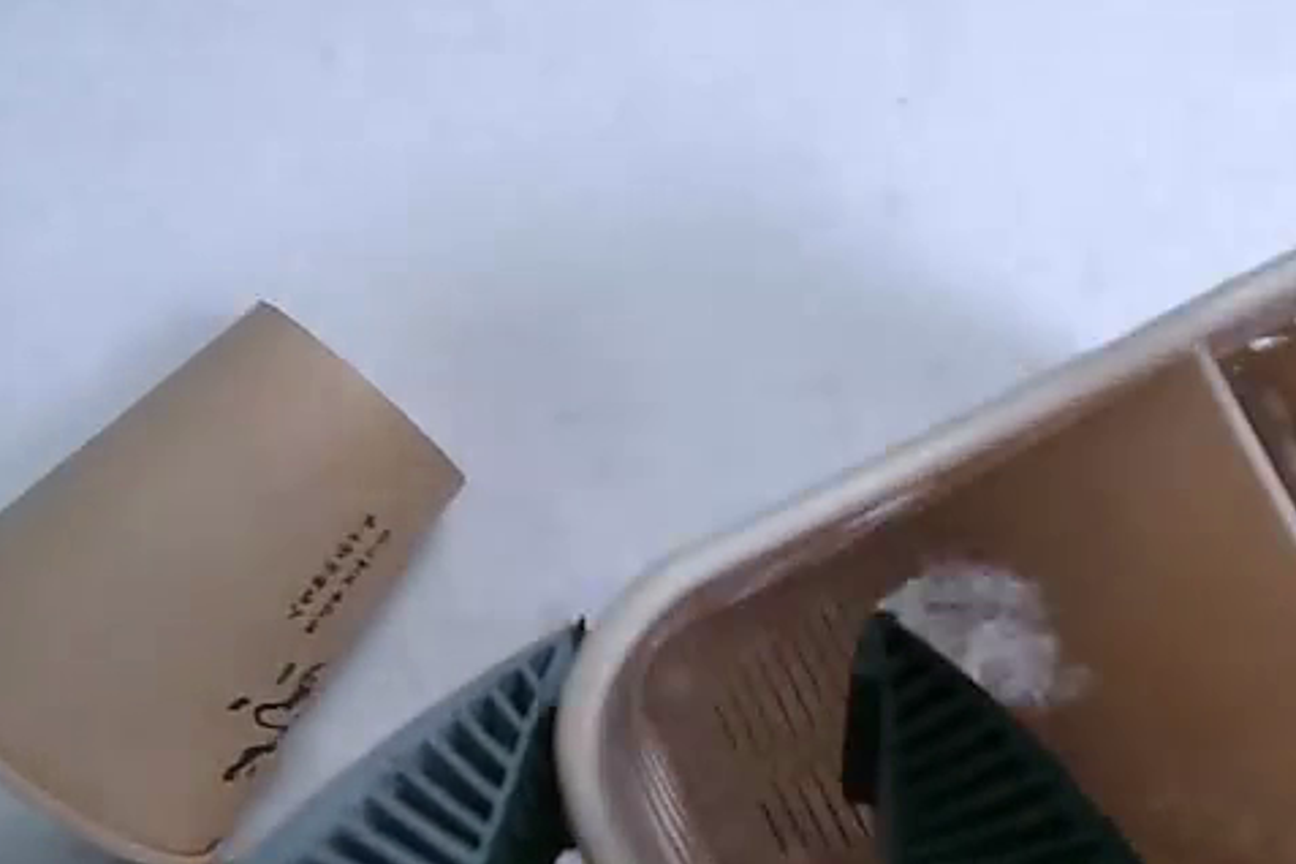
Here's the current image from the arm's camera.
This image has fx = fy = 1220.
The width of the brown paper cup located at (120, 642) is six centimetres.
The span of the brown paper cup located at (120, 642) along its longest direction is nine centimetres.
From where the picture was taken, the brown paper cup located at (120, 642) is about twenty-one centimetres away.
